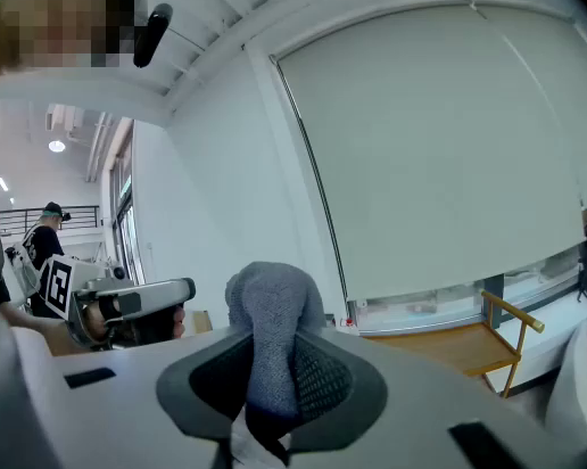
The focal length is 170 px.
Checking: how far is the spot at (319,228) from my camera right now, in centimeters? Just the number.
=> 84.1
Along the viewing direction, how far away is the spot at (339,163), in centimeters? Just the number.
=> 96.4
depth of the spot at (206,323)
Answer in centimeters. Just the number.
=> 122.6
Tell me if the spot at (331,98) is nearer to the camera than 200 centimetres.
=> Yes.
Distance between the spot at (339,163) and the spot at (225,87) please
Answer in centimeters. Just the number.
=> 109.5
distance camera the spot at (327,231)
Answer in centimeters. Just the number.
=> 96.3
